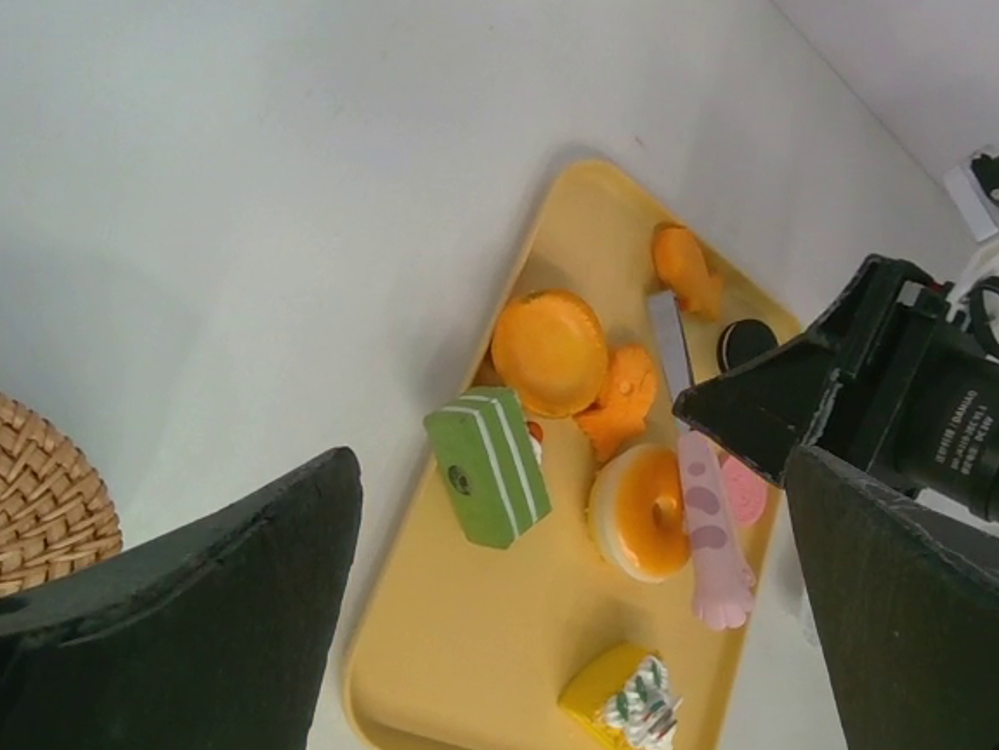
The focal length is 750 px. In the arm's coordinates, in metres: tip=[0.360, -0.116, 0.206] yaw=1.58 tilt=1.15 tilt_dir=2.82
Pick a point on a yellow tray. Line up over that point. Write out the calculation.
Yellow tray: pixel (488, 622)
Where the gripper would land: (291, 479)
Error right in the picture ≈ 0.093 m
Error up in the picture ≈ -0.066 m
Picture right, in the arm's axes = (cos(yaw), sin(yaw)) = (cos(1.58), sin(1.58)) = (-0.009, 1.000)
Picture up, in the arm's axes = (-sin(yaw), cos(yaw)) = (-1.000, -0.009)
Move = error right × picture right + error up × picture up = 0.093 × (-0.009, 1.000) + (-0.066) × (-1.000, -0.009) = (0.065, 0.094) m
Goal = tip + move = (0.360, -0.116) + (0.065, 0.094) = (0.425, -0.022) m
Distance to move = √(0.065² + 0.094²) = 0.114 m
Already lined up (within 0.02 m)? 0.114 ≥ 0.02, so no
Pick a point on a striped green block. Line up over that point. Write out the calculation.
Striped green block: pixel (477, 424)
Where the gripper would land: (291, 479)
Error right in the picture ≈ 0.063 m
Error up in the picture ≈ 0.022 m
Picture right, in the arm's axes = (cos(yaw), sin(yaw)) = (cos(1.58), sin(1.58)) = (-0.009, 1.000)
Picture up, in the arm's axes = (-sin(yaw), cos(yaw)) = (-1.000, -0.009)
Move = error right × picture right + error up × picture up = 0.063 × (-0.009, 1.000) + 0.022 × (-1.000, -0.009) = (-0.023, 0.063) m
Goal = tip + move = (0.360, -0.116) + (-0.023, 0.063) = (0.337, -0.053) m
Distance to move = √((-0.023)² + 0.063²) = 0.067 m
Already lined up (within 0.02 m)? 0.067 ≥ 0.02, so no
